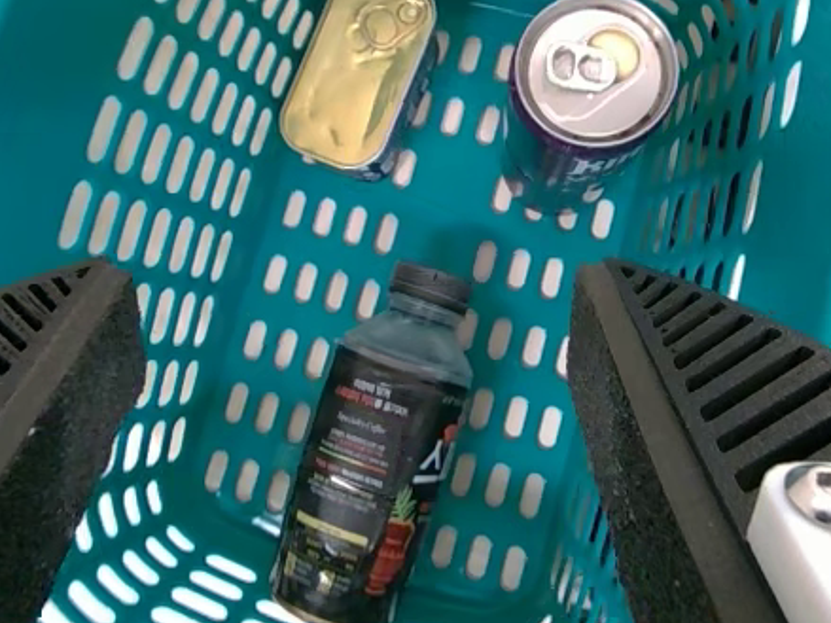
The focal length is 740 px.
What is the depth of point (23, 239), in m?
0.251
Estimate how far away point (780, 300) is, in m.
0.207
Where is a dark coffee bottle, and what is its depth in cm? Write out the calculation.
Pixel: (366, 481)
Edge pixels: (311, 427), (439, 468)
Span in the image = √((439 - 311)² + (468 - 427)²) = 134 px
Real span ≈ 6.0 cm
Depth = focal length × real span / span in the image = 740 × 6.0 / 134 = 33.1 cm
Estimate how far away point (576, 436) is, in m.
0.372
